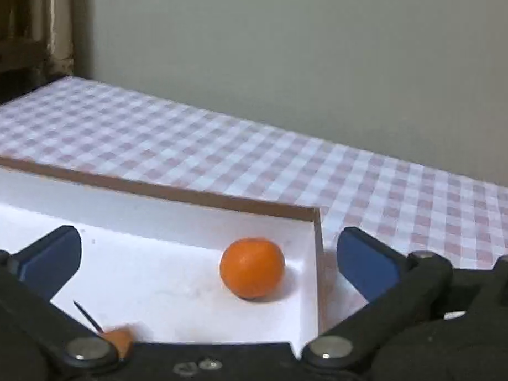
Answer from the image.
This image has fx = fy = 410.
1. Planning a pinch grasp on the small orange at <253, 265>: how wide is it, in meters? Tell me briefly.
My estimate is 0.039 metres.
